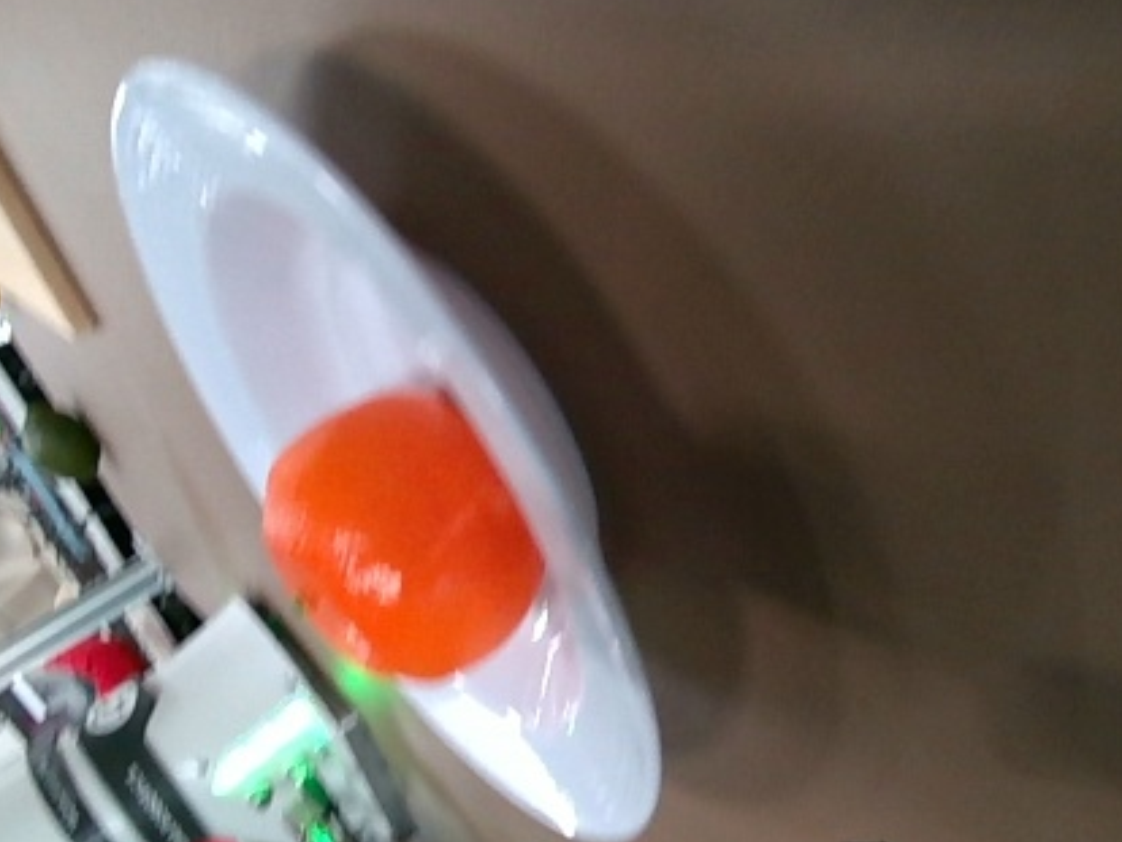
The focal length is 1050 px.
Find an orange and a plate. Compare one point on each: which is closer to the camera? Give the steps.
Orange: at (399, 537), depth ≈ 24.0 cm
Plate: at (299, 307), depth ≈ 29.6 cm
Comparison: 24.0 < 29.6
Answer: orange
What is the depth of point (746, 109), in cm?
14.9
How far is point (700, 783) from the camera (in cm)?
29.8
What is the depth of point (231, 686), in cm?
72.2
